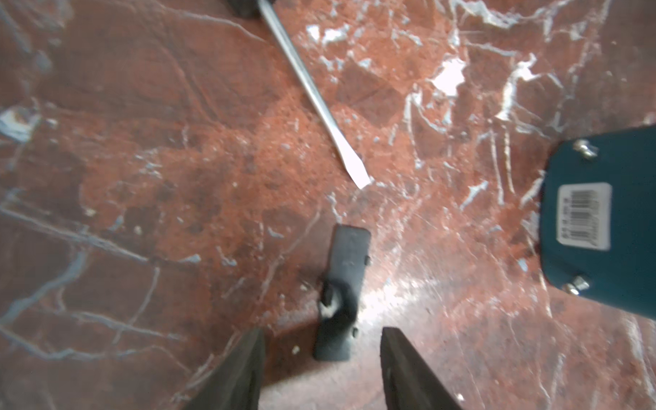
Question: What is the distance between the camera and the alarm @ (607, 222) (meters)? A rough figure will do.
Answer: Around 0.12 m.

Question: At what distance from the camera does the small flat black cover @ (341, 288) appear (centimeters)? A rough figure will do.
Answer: 11 cm, roughly.

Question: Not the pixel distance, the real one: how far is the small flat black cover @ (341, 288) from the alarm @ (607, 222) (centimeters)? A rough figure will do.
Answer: approx 13 cm

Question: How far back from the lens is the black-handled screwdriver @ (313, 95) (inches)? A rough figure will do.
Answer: Around 4 in.

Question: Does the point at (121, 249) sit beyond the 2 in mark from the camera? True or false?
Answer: True.

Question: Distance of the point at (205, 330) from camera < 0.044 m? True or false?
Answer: False.

